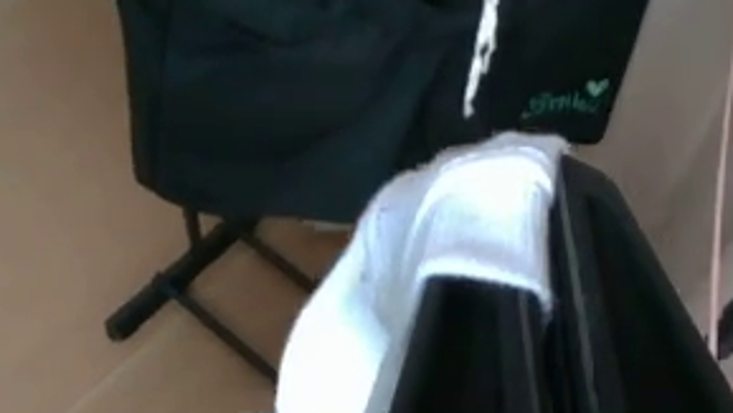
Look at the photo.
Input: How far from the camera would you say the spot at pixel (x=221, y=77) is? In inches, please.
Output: Roughly 25.7 in from the viewpoint.
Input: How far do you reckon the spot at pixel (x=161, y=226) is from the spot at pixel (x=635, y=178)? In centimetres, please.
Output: Best guess: 94.3 cm.
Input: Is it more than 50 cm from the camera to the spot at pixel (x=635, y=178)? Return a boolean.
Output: True
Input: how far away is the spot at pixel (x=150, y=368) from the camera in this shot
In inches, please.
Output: Around 57.5 in.
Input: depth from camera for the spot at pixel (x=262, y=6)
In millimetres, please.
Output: Estimated at 579 mm.
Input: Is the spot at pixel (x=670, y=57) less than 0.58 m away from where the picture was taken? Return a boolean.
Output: False
